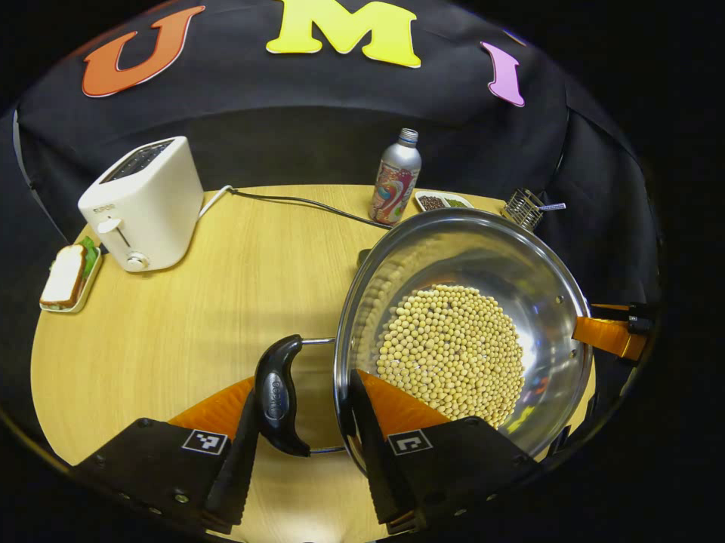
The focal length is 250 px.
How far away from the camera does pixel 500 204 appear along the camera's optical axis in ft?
1.934

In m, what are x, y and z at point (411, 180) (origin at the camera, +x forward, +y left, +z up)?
(0.339, -0.079, 0.154)

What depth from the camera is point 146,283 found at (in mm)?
241

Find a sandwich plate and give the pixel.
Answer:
(68,275)

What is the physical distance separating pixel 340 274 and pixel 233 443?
281mm

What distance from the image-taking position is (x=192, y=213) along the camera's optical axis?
1.010 ft

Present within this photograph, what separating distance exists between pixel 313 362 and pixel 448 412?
0.151 m

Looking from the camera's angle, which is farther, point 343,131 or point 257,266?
point 343,131

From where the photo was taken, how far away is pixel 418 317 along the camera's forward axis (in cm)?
21.0

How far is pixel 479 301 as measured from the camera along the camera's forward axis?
0.762 feet

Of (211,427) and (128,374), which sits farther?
(128,374)

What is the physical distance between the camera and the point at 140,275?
0.246m

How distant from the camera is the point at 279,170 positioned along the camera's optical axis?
1.509 feet

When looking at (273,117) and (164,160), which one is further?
(273,117)

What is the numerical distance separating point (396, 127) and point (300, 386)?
1.913ft

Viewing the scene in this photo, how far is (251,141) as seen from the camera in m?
0.386

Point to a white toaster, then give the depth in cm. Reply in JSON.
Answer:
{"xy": [140, 204], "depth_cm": 17.4}

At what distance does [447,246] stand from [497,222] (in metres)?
0.055

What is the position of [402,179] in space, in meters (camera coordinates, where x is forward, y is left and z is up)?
(0.335, -0.065, 0.153)

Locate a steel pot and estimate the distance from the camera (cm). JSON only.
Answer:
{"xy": [415, 249], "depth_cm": 18.5}
